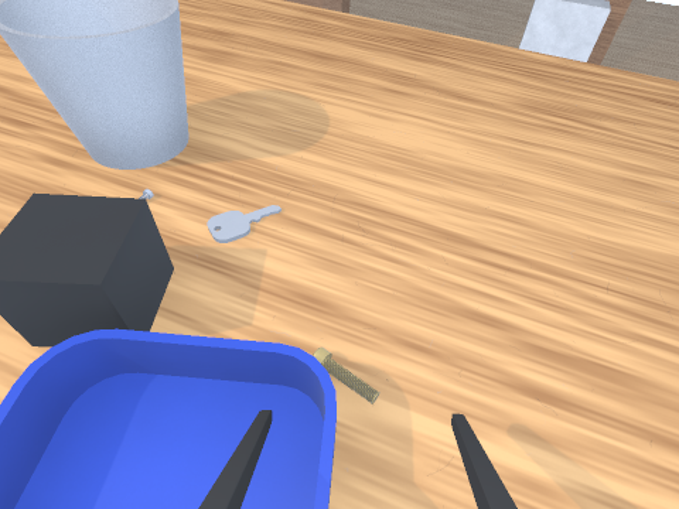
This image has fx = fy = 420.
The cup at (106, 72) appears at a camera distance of 21.9 cm.
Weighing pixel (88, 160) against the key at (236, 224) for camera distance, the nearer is the key at (236, 224).
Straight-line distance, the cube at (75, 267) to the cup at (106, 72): 11.8 cm.
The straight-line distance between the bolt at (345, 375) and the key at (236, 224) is 11.2 cm.
